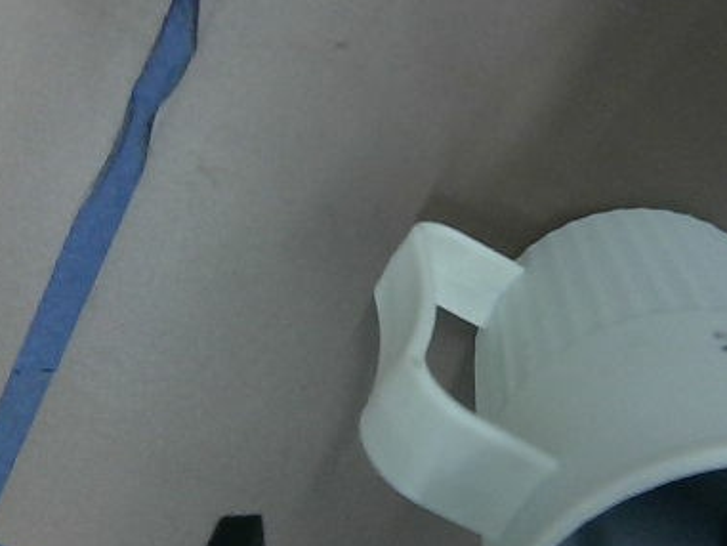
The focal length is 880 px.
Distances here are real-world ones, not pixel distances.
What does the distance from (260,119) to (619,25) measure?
83 mm

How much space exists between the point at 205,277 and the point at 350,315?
0.037 metres

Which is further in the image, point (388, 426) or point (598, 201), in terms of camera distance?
point (598, 201)

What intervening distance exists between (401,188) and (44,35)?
8.7cm

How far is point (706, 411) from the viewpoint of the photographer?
0.130 metres

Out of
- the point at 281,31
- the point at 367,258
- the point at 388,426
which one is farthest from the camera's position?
the point at 367,258

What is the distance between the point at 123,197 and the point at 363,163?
58mm

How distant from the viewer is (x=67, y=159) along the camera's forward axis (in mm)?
212

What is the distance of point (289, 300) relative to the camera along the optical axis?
0.224 m

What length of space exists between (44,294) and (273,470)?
76 millimetres

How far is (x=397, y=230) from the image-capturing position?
8.45 inches

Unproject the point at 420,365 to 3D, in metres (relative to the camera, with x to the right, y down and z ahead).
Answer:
(0.010, 0.015, 0.147)

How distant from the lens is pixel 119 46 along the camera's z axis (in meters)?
0.199

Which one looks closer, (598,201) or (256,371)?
(598,201)

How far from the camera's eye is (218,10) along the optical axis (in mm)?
194

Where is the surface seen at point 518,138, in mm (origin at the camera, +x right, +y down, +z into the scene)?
(36, -31, 203)

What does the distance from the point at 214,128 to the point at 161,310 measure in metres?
0.051

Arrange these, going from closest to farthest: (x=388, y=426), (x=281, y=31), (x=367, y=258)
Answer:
(x=388, y=426) < (x=281, y=31) < (x=367, y=258)

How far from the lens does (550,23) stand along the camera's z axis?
0.191 metres

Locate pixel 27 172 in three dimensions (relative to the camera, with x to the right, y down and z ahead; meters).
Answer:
(-0.079, -0.024, 0.214)

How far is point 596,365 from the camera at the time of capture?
0.154 metres

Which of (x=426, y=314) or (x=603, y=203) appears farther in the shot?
(x=603, y=203)

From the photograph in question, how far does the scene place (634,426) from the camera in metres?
0.133
